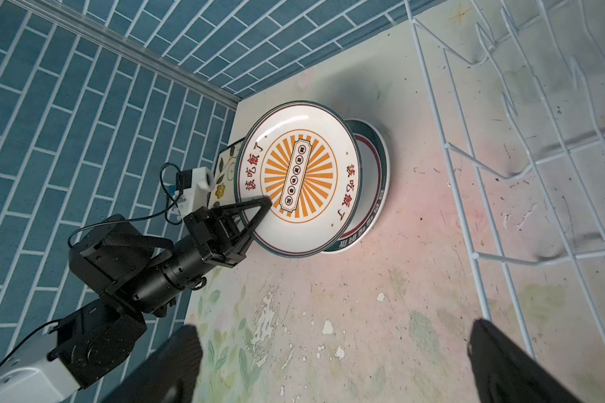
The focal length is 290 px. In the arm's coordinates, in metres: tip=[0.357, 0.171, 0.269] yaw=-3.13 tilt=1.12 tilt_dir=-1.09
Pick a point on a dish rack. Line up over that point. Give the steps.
Dish rack: pixel (602, 28)
Going straight down, the gripper lands at: (528, 331)
Error right in the image ≈ 0.131 m
Error up in the image ≈ 0.250 m
Image right, in the arm's axes = (cos(yaw), sin(yaw)) = (cos(-3.13), sin(-3.13)) = (-1.000, -0.012)
Image up, in the arm's axes = (-sin(yaw), cos(yaw)) = (0.012, -1.000)
Move = error right · image right + error up · image up = 0.131 · (-1.000, -0.012) + 0.250 · (0.012, -1.000) = (-0.128, -0.252) m
Target = tip + move = (0.357, 0.171) + (-0.128, -0.252) = (0.229, -0.081) m
Distance to move = √((-0.128)² + (-0.252)²) = 0.283 m
Lined up before the move (within 0.02 m)? 0.283 ≥ 0.02, so no
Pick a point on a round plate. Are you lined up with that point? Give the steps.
Round plate: pixel (298, 164)
Going straight down, the gripper lands at: (528, 331)
Error right in the image ≈ -0.205 m
Error up in the image ≈ 0.188 m
Image right, in the arm's axes = (cos(yaw), sin(yaw)) = (cos(-3.13), sin(-3.13)) = (-1.000, -0.012)
Image up, in the arm's axes = (-sin(yaw), cos(yaw)) = (0.012, -1.000)
Move = error right · image right + error up · image up = -0.205 · (-1.000, -0.012) + 0.188 · (0.012, -1.000) = (0.207, -0.186) m
Target = tip + move = (0.357, 0.171) + (0.207, -0.186) = (0.564, -0.015) m
Distance to move = √(0.207² + (-0.186)²) = 0.278 m
Lined up (within 0.02 m)? 0.278 ≥ 0.02, so no
